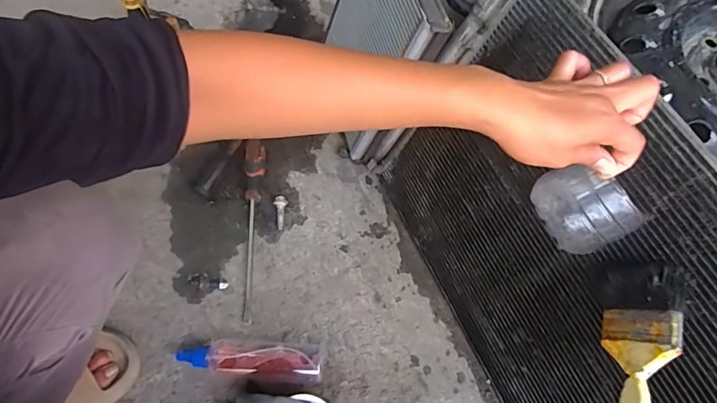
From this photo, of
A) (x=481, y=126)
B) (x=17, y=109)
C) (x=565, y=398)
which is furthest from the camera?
(x=565, y=398)

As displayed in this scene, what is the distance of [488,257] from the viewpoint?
1.971 ft

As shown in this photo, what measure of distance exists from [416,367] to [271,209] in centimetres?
32.4

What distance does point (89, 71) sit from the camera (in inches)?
7.98

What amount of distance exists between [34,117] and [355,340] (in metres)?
0.530

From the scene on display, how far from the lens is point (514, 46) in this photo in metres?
0.523

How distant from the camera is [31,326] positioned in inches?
13.06

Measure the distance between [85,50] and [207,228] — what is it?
0.523 m

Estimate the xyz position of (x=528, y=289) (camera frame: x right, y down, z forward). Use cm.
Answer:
(20.7, 10.7, 55.0)

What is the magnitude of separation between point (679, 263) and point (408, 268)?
359mm

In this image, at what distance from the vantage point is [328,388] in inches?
24.09

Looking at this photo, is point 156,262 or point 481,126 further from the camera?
point 156,262

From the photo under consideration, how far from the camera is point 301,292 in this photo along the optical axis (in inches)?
26.30

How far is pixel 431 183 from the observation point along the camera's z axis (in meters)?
0.660

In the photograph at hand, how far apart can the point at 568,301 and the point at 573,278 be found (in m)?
0.032

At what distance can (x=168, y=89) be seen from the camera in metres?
0.249

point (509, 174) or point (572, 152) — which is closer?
point (572, 152)

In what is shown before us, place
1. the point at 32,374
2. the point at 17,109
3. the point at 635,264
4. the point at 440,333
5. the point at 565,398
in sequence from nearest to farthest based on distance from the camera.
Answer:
the point at 17,109
the point at 32,374
the point at 635,264
the point at 565,398
the point at 440,333

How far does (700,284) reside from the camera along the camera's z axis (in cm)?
40.2

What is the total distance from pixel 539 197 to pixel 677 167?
12.6cm

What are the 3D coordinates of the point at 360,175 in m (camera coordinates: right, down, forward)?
(0.003, -0.044, 0.757)

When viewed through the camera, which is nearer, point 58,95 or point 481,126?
point 58,95

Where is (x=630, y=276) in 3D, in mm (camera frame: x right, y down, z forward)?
(262, 72, 437)
